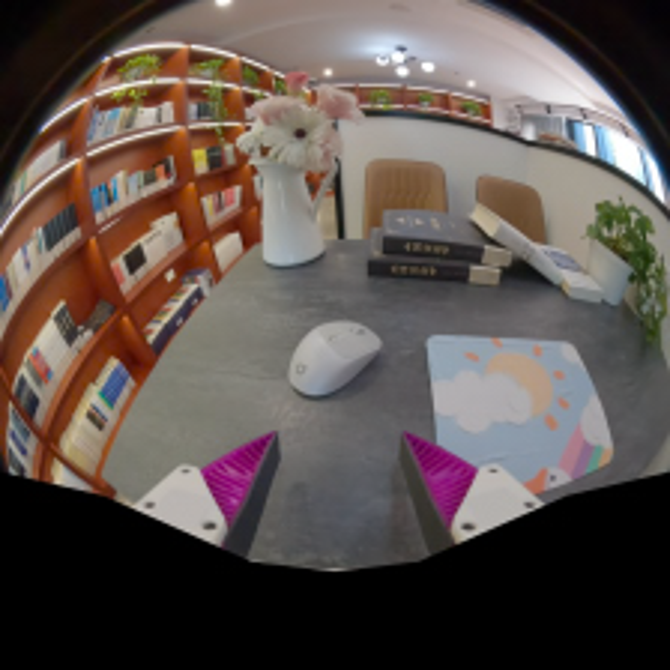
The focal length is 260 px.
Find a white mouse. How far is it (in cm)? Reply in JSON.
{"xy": [330, 357], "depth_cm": 25.1}
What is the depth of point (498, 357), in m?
0.271
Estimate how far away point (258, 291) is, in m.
0.421
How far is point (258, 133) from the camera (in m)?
0.316
